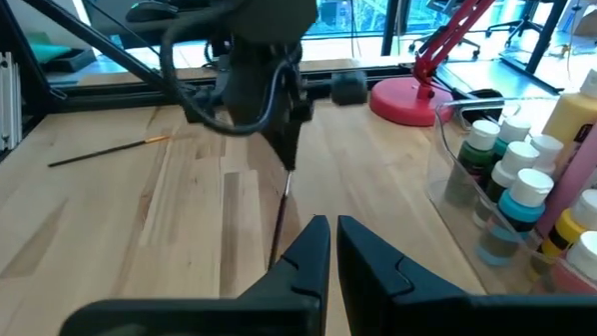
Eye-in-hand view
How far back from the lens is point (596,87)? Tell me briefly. In this image, the depth of point (596,87) is roughly 11.2 in.
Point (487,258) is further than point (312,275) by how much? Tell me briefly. Measured from the camera, point (487,258) sits behind point (312,275) by 9.7 in.
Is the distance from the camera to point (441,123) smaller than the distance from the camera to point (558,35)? yes
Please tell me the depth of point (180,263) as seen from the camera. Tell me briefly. The z-distance from the camera to point (180,263) is 12.9 in.
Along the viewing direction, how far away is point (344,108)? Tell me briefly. Seen from the camera, point (344,108) lies at a depth of 23.0 in.
